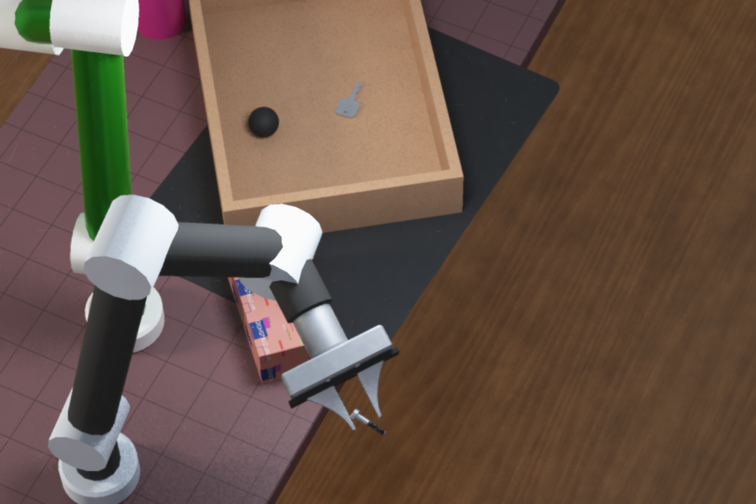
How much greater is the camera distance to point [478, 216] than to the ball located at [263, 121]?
0.79 metres
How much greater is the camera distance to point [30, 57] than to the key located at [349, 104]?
0.95 metres
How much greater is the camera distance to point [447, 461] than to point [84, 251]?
0.82 metres
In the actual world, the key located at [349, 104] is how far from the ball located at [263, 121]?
0.13 metres
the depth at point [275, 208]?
2.26 metres
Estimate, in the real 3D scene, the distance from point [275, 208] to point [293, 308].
0.11 metres
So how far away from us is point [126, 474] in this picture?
2.48 metres
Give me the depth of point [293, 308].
2.23 metres
